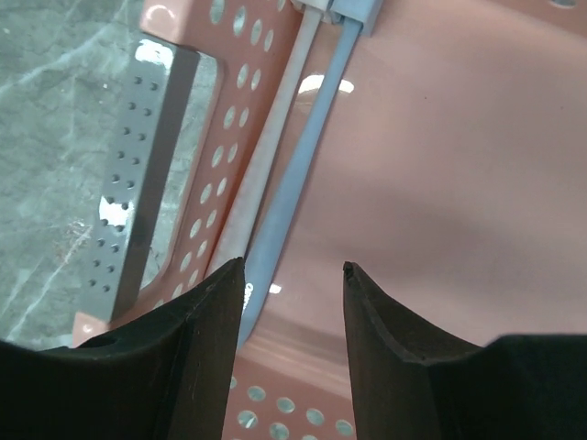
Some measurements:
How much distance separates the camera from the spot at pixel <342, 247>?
18.5 cm
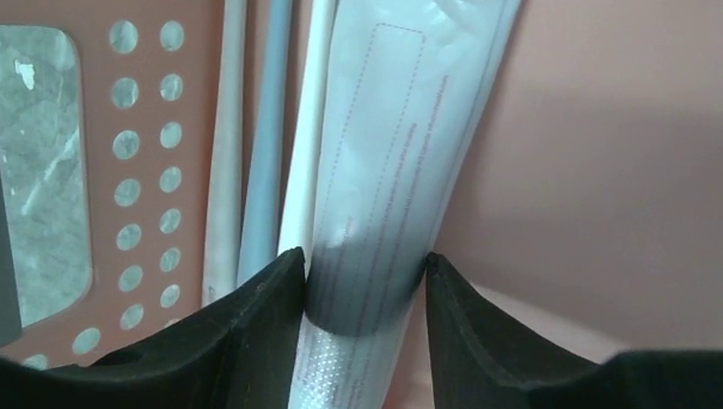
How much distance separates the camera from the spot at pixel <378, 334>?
14.8 cm
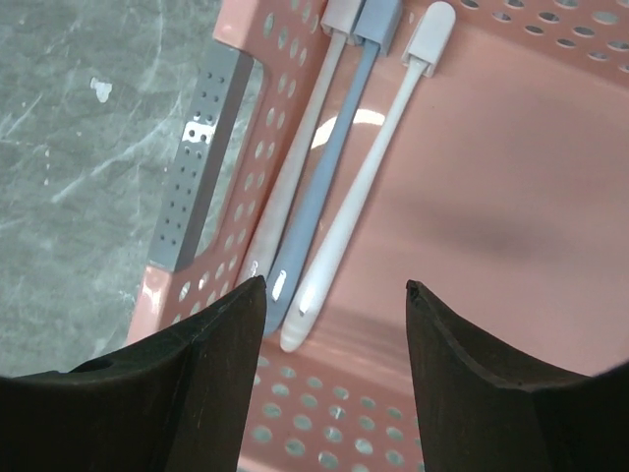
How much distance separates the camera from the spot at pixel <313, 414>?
19.9 cm
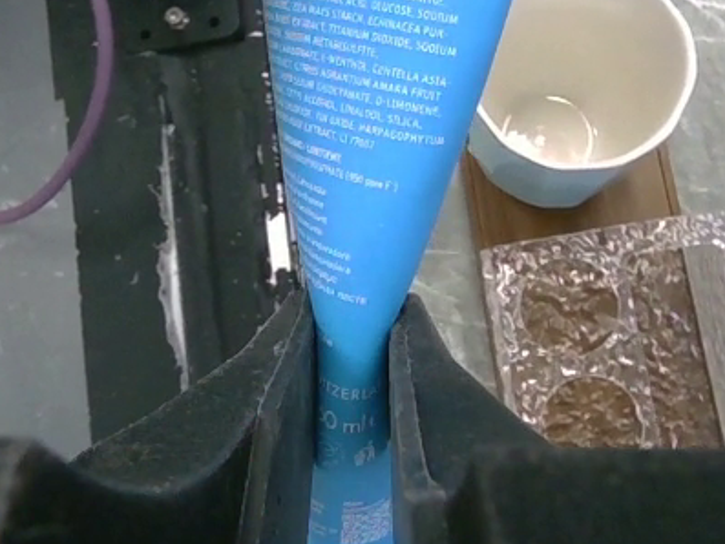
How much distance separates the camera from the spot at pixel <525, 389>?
30.2 cm
